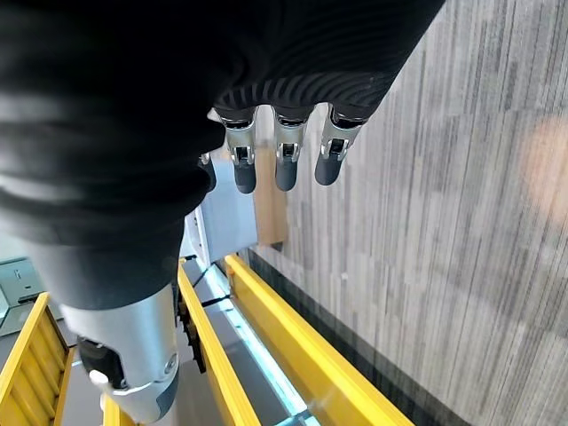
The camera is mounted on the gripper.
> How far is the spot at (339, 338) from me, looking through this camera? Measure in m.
0.983 meters.
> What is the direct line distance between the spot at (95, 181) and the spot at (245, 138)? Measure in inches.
4.5 inches.
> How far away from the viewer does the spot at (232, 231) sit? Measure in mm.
1071 millimeters.
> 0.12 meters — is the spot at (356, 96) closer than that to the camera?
Yes.
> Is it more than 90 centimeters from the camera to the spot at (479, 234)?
No.
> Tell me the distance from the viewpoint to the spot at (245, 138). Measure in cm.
15.4 centimeters.
